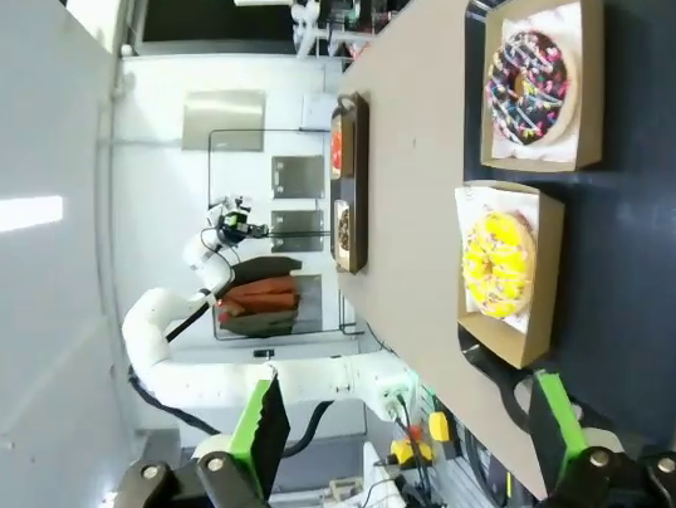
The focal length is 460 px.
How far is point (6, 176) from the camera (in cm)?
184.6
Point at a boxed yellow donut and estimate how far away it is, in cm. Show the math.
Position in the image: (512, 224)
Opposite edges: (509, 182), (509, 362)
Span in the image = 362 - 182 = 180 px
True span: about 15.1 cm
Depth = focal length * true span / span in the image = 460 * 15.1 / 180 = 38.6 cm
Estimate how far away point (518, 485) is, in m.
0.60
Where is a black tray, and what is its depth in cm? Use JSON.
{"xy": [640, 208], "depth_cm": 27.0}
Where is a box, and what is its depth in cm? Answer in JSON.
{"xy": [517, 348], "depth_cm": 37.4}
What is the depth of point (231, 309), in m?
3.98
